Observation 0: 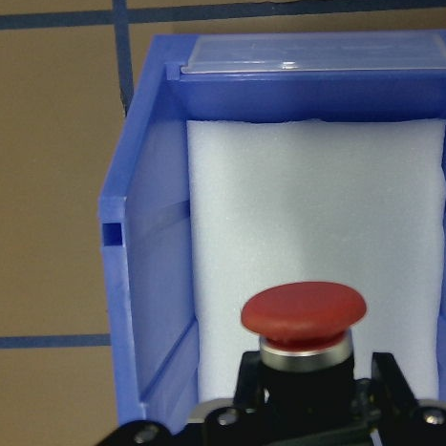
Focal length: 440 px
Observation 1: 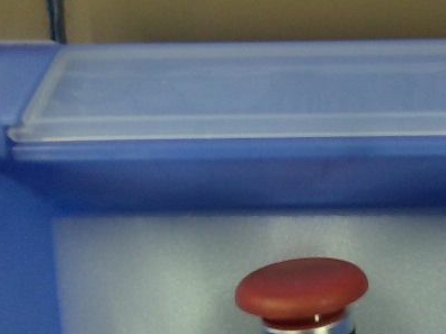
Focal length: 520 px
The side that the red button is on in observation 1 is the right.
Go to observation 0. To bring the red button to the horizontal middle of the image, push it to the left.
